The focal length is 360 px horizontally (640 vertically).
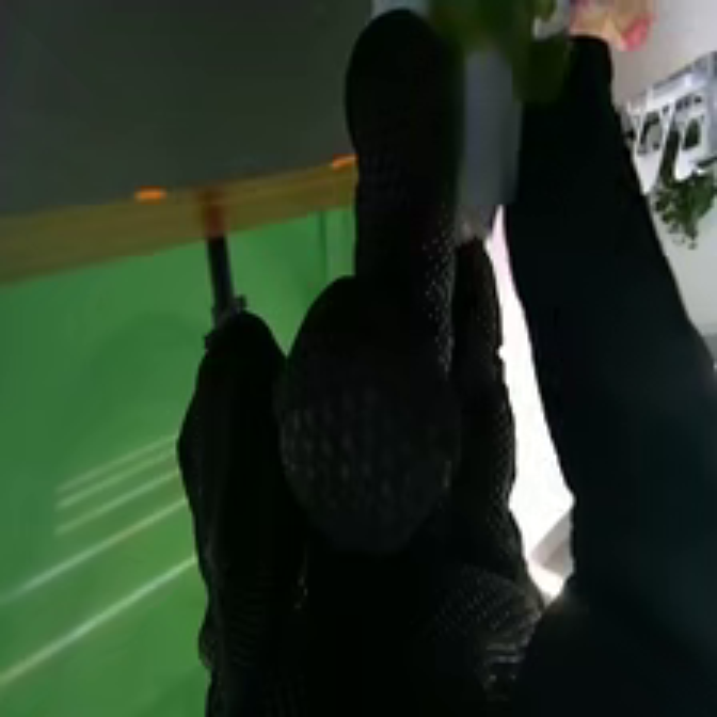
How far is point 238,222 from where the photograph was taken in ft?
1.182

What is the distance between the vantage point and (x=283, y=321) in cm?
127.6

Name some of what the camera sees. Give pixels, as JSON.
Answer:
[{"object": "blurred green leaf", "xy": [497, 24]}, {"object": "pink bloom", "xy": [616, 20]}]

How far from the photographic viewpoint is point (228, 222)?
1.152 ft

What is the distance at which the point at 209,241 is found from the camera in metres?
0.381

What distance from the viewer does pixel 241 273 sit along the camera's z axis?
1175 millimetres
